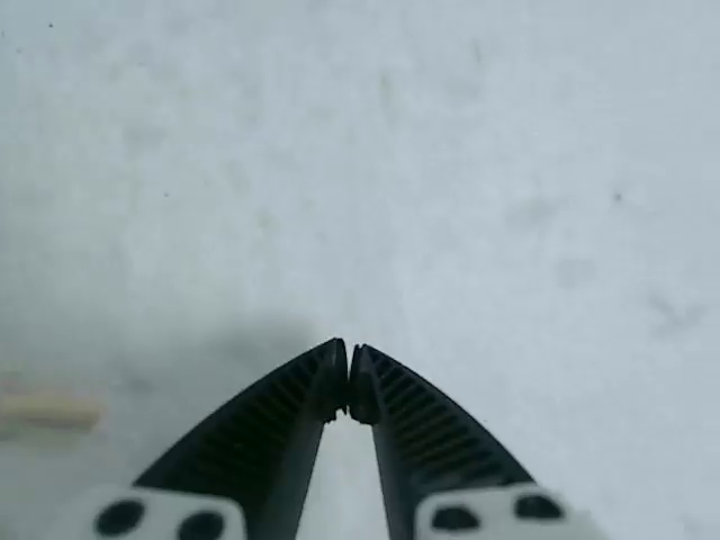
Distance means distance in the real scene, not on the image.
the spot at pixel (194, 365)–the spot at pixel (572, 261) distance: 0.123 meters.
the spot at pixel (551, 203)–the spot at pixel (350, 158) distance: 0.070 meters.
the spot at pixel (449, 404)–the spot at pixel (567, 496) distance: 0.081 meters.
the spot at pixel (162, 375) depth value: 0.135 meters.
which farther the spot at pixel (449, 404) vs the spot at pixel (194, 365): The spot at pixel (194, 365).
